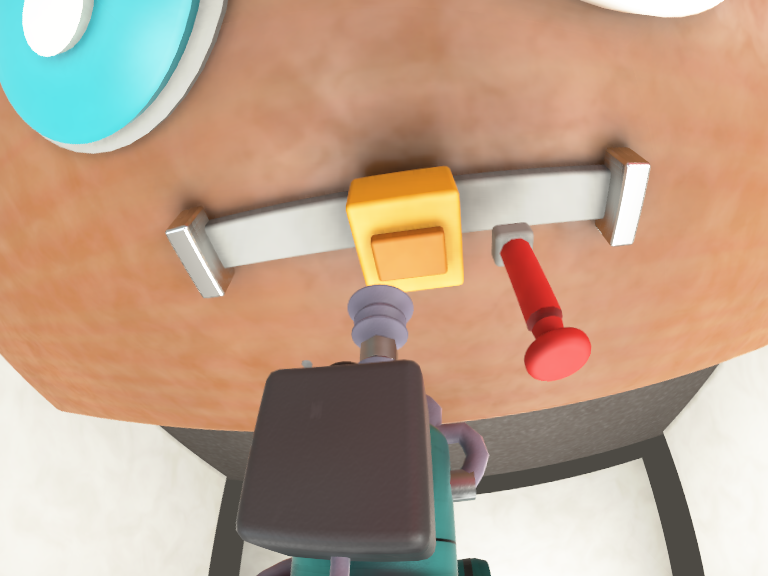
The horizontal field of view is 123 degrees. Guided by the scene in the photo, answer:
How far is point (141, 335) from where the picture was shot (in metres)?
0.307

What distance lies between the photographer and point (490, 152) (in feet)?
0.625

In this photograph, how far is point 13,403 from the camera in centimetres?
126.5

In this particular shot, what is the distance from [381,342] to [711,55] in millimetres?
270

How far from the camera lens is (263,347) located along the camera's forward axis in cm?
31.0

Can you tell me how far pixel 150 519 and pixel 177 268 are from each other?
3332 millimetres

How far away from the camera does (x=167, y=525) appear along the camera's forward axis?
2.330 meters

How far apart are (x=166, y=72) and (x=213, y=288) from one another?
0.142 meters

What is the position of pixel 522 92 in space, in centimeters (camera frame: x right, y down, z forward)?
(7.5, -10.6, 16.5)

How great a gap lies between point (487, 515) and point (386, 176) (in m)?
4.414

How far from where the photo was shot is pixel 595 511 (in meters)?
3.128

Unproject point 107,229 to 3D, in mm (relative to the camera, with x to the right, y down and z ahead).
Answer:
(-219, -46, 222)

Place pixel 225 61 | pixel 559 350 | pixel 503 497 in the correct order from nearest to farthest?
pixel 559 350
pixel 225 61
pixel 503 497

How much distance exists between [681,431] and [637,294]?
3.864 meters

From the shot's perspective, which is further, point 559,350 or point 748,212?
point 748,212

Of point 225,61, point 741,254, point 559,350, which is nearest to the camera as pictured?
point 559,350

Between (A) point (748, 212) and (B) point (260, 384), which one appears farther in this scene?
(B) point (260, 384)

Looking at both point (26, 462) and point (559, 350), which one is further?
point (26, 462)

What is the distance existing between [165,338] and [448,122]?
1.038 ft

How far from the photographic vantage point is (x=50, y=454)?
1.446m

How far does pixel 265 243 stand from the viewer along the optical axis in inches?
8.67

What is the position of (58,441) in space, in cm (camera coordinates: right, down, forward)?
(-220.4, 103.9, 154.7)

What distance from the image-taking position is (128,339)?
313 mm
